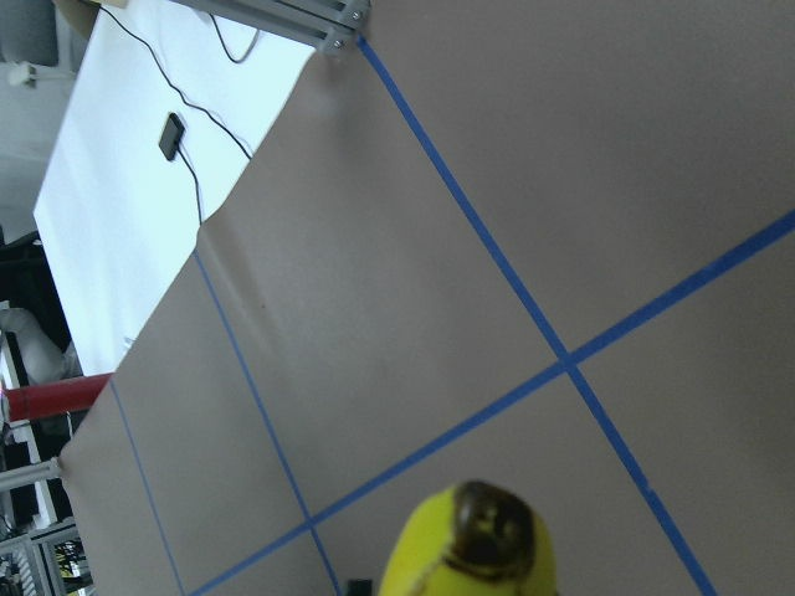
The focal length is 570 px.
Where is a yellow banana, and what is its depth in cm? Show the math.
Position in the image: (473, 540)
Opposite edges: (399, 538), (549, 538)
Apparent span = 549 - 399 = 150 px
Actual span ≈ 3.8 cm
Depth = focal length * actual span / apparent span = 570 * 3.8 / 150 = 14.4 cm
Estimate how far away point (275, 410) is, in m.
0.713
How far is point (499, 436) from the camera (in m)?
0.494
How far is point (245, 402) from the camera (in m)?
0.757
